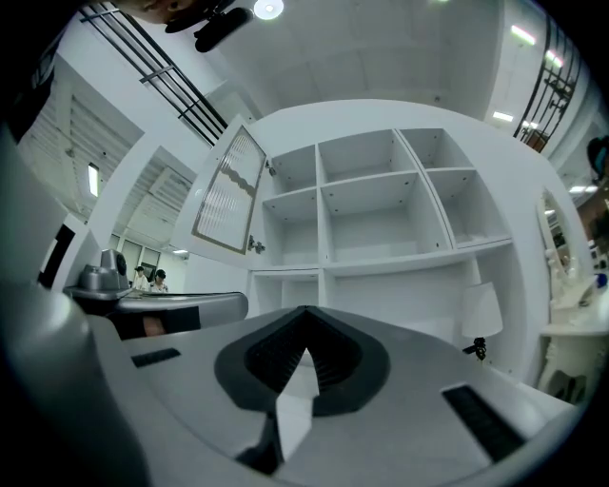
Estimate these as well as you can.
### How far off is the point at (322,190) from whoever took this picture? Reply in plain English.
22.3 inches, roughly.

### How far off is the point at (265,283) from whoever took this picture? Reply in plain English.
22.7 inches, roughly.

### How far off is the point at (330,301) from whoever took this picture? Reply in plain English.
18.3 inches, roughly.

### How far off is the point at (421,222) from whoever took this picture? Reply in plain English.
19.1 inches, roughly.

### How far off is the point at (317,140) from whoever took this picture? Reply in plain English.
43.2 inches, roughly.

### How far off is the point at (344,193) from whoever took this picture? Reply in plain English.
22.9 inches, roughly.

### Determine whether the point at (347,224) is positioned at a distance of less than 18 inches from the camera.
nope

